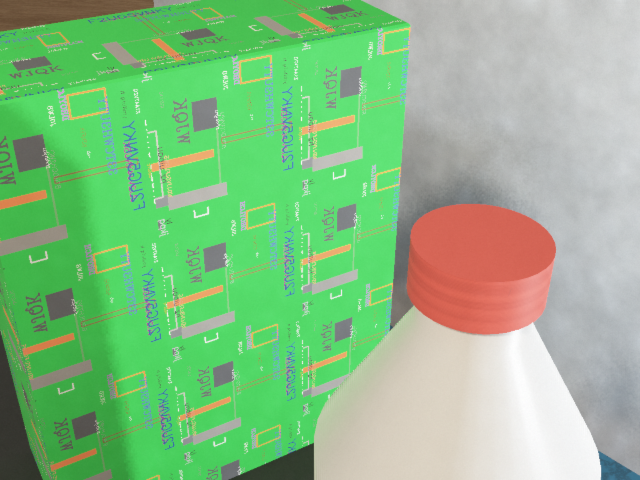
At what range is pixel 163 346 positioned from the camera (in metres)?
0.315

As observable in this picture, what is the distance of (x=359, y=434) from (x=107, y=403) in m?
0.154

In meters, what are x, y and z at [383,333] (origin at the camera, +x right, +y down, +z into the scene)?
(0.029, 0.042, 0.379)

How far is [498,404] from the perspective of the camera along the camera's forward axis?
6.91 inches

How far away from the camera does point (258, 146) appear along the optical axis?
11.57 inches

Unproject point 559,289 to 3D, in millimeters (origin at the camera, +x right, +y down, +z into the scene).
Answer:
(266, 55, 926)

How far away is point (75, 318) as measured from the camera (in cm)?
28.9

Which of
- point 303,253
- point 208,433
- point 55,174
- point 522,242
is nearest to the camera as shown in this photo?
point 522,242

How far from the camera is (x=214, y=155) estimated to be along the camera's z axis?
0.286 metres

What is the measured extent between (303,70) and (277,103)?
1.4 cm

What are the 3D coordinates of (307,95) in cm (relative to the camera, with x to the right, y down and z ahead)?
(-0.4, -5.1, 29.4)

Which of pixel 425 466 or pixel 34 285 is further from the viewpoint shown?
pixel 34 285

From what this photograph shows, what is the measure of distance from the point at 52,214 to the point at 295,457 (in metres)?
0.176

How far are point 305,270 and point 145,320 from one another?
6.7cm

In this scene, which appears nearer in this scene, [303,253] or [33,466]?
[303,253]

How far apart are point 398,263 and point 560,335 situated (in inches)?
9.57

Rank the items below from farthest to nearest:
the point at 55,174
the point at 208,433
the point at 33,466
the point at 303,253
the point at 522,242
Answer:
the point at 33,466, the point at 208,433, the point at 303,253, the point at 55,174, the point at 522,242

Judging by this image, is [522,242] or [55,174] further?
[55,174]

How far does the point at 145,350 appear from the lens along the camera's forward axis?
0.312m

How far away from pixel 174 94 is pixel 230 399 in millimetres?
139

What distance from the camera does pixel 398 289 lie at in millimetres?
1126

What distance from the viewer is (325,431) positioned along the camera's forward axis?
0.203 meters

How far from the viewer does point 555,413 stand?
0.604 ft
